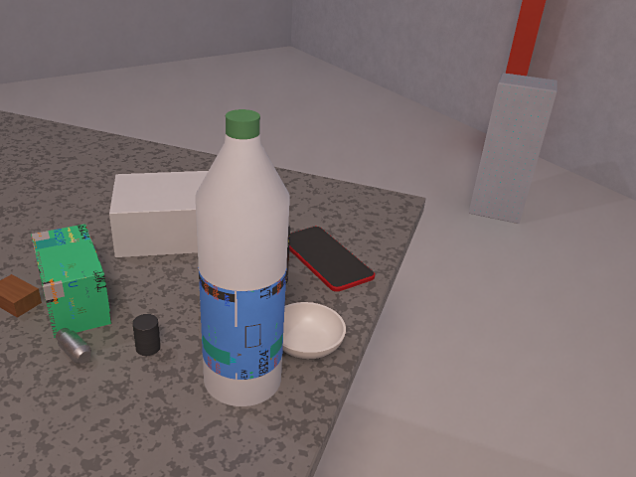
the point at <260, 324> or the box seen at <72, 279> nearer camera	The point at <260, 324>
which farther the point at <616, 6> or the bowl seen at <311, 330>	The point at <616, 6>
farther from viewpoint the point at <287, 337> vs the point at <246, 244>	The point at <287, 337>
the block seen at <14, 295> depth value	73.9 cm
